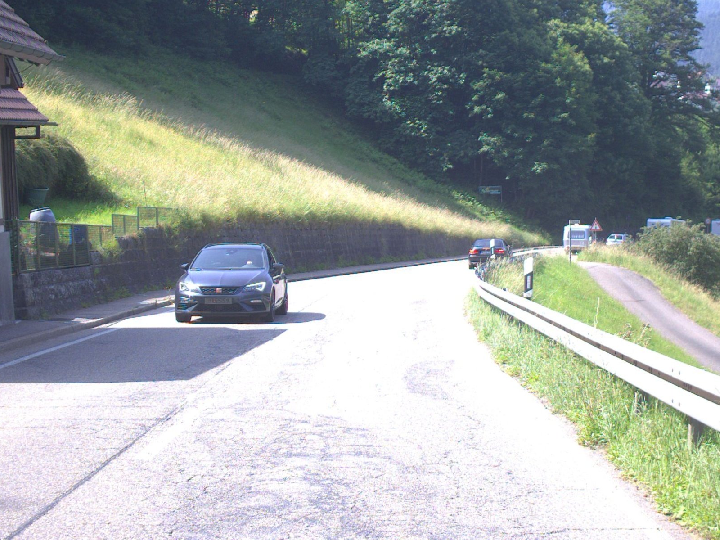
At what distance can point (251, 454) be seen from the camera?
10.9 metres

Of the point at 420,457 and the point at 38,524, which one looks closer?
the point at 38,524

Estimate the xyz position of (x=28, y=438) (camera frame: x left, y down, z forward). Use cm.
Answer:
(253, 127, 1173)

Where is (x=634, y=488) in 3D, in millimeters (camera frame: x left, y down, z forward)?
(-1745, 1377, 9809)

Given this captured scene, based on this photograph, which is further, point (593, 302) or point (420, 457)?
point (593, 302)

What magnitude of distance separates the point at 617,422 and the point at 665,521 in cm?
281

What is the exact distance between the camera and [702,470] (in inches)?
363

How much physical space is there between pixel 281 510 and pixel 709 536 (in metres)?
2.35

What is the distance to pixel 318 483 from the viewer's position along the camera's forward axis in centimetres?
960

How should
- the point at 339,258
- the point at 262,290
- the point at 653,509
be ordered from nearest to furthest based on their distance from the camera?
the point at 653,509
the point at 262,290
the point at 339,258

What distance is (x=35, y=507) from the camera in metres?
8.63

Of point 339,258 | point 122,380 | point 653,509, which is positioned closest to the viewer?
point 653,509

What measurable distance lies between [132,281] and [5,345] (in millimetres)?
16931

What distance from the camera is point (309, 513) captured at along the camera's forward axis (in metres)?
8.59

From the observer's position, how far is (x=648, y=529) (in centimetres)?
832

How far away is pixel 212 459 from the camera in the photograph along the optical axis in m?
10.6

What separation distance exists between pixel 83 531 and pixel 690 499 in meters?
3.36

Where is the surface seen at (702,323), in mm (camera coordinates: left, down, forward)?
(-14833, 2299, 66837)

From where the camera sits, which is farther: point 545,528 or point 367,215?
point 367,215

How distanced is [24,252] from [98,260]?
27.2ft

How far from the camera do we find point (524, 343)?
20.7m

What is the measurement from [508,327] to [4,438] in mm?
12693

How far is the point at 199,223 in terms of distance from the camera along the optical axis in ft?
155
